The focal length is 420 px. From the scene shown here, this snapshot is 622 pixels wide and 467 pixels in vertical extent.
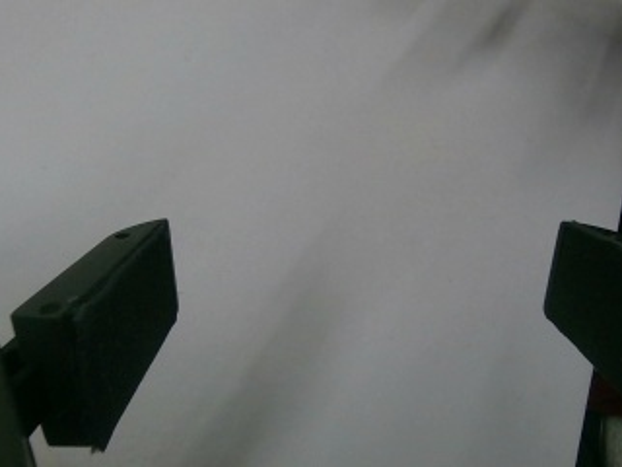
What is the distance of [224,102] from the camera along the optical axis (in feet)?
0.741

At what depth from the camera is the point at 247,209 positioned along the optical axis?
194 mm

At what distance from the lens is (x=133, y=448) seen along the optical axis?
14.1 cm

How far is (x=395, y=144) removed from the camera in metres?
0.227

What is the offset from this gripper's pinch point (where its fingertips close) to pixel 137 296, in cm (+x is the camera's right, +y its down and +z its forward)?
(-4.4, 1.0, -3.1)

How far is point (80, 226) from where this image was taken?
0.586ft

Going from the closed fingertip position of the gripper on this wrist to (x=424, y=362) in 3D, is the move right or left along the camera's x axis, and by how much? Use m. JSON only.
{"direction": "right", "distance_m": 0.035}

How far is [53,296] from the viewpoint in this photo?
0.067 m

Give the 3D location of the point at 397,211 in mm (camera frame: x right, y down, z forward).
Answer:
(42, -11, 206)

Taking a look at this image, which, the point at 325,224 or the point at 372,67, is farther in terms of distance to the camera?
the point at 372,67

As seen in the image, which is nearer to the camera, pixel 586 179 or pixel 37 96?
pixel 37 96

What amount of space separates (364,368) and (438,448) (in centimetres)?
3.9

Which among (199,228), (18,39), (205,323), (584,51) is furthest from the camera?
(584,51)

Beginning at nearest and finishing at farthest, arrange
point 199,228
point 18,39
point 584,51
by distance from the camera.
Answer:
point 199,228, point 18,39, point 584,51

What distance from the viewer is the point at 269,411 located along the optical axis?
15.2cm

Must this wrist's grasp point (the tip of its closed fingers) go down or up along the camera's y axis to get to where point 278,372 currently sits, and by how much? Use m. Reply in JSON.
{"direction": "down", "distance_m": 0.051}

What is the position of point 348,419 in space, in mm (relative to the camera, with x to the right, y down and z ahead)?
(14, 68, 155)

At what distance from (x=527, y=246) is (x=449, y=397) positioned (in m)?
0.088

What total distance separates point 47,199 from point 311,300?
4.82 inches

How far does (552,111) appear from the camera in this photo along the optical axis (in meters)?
0.259

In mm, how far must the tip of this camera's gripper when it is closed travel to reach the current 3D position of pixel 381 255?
83

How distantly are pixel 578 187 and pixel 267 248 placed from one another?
176 millimetres

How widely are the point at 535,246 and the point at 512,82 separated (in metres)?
0.122

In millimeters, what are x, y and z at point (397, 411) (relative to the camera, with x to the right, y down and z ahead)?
(33, 67, 159)

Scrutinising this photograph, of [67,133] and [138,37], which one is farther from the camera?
[138,37]

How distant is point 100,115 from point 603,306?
219 mm

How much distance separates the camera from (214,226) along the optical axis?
18.7cm
